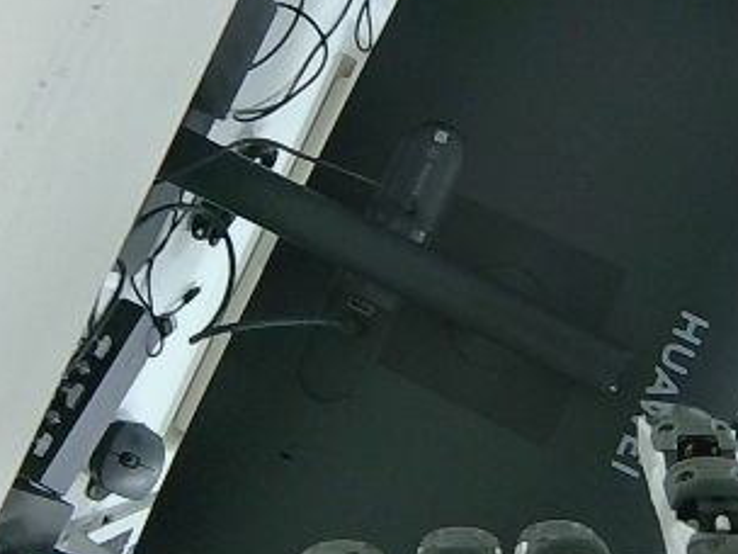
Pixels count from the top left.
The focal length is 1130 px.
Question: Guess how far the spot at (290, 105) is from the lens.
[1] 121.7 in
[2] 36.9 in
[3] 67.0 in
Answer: 2

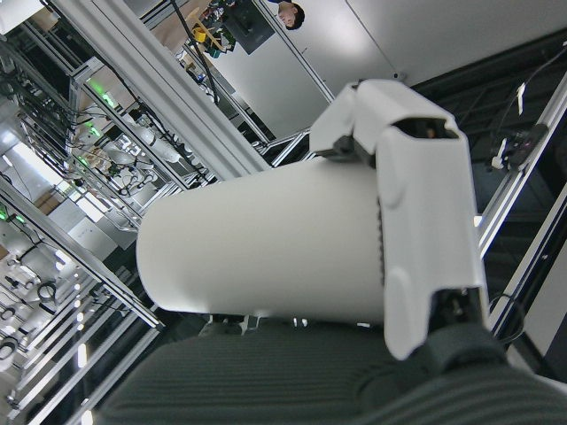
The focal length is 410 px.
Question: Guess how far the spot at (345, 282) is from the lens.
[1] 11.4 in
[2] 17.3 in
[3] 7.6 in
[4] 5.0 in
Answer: 4

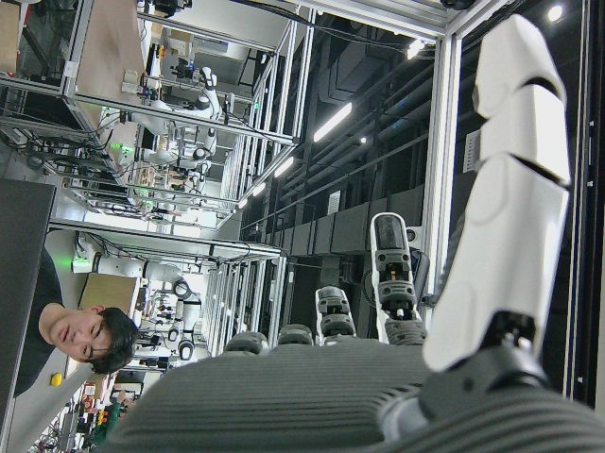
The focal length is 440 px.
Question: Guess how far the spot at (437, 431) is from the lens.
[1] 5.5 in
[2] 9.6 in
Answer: 1

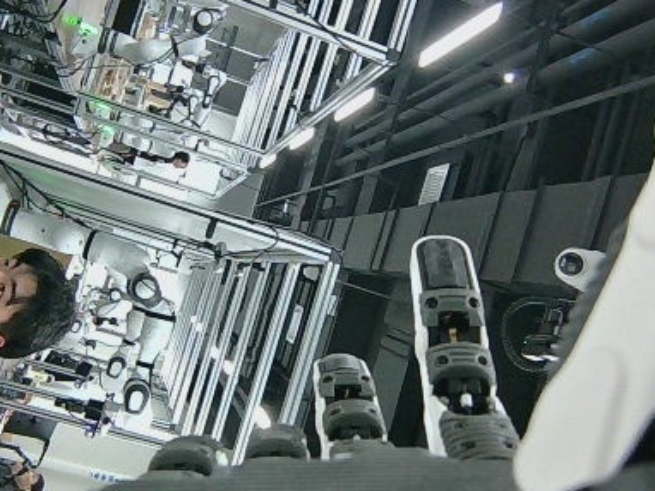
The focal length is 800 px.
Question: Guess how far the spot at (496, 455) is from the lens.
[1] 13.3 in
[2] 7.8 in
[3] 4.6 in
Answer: 2

